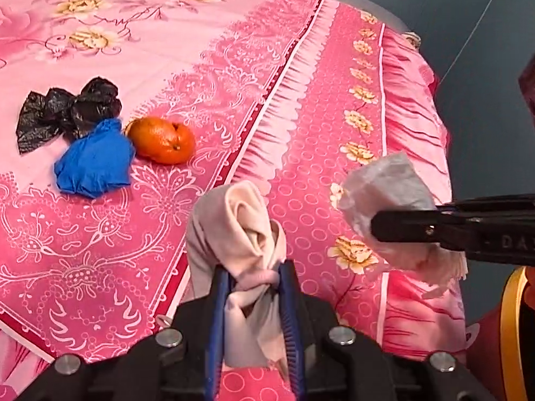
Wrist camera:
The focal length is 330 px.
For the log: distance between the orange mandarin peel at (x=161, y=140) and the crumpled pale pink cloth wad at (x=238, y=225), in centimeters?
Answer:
22.4cm
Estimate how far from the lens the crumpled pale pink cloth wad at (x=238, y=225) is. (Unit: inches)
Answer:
4.5in
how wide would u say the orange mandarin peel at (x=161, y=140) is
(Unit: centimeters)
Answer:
4.6cm
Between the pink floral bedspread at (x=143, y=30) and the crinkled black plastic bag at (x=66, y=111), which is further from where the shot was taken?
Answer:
The pink floral bedspread
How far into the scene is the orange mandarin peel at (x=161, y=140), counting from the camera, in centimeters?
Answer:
31.3cm
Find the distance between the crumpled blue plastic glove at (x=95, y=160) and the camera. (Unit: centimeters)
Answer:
26.7cm
